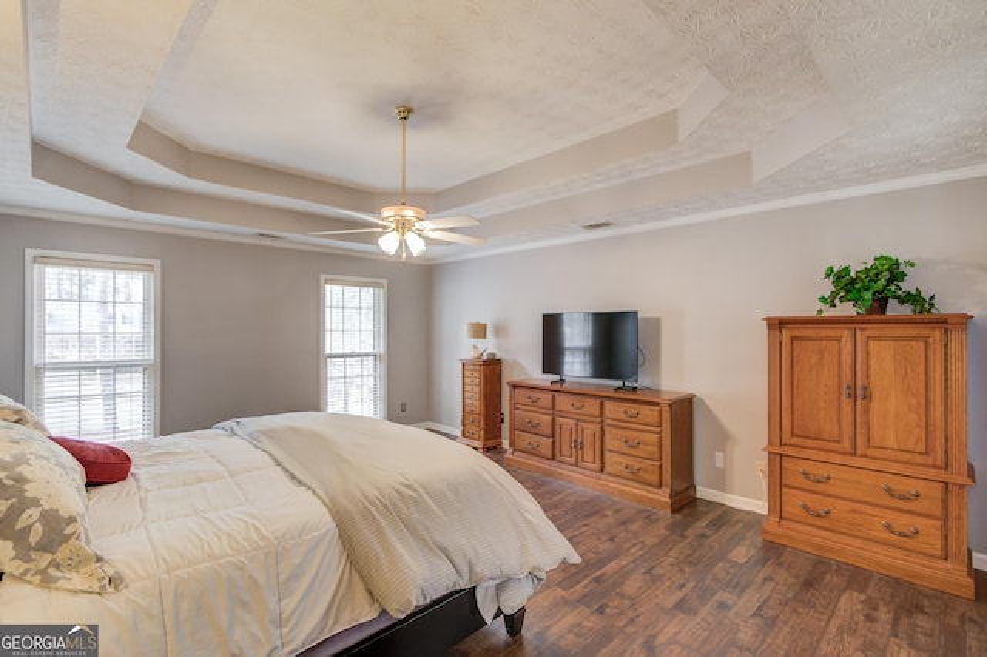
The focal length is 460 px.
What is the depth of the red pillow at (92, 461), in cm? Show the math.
Opposite edges: (53, 441), (126, 452)
Real size ≈ 33.2 cm
Size in pixels = √((126 - 53)² + (452 - 441)²) = 74 px
Depth = focal length × real size / size in pixels = 460 × 33.2 / 74 = 206.4 cm
